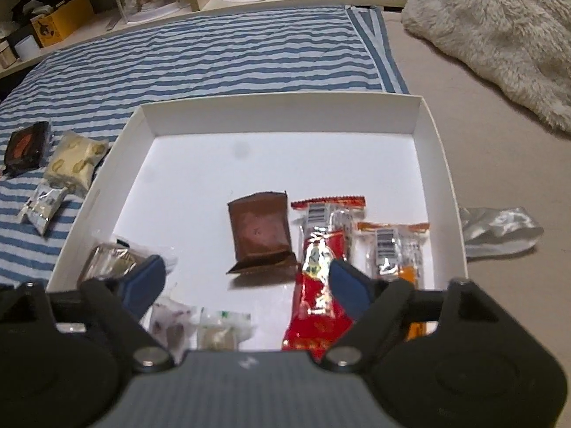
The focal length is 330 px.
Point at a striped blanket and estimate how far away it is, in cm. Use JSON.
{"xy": [86, 88], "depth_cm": 49.9}
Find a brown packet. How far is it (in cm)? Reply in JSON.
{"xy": [259, 217], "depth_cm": 28.0}
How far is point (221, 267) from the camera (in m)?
0.271
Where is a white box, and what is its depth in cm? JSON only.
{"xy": [183, 157], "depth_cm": 36.3}
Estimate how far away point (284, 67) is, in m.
0.420
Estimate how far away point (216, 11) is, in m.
0.574
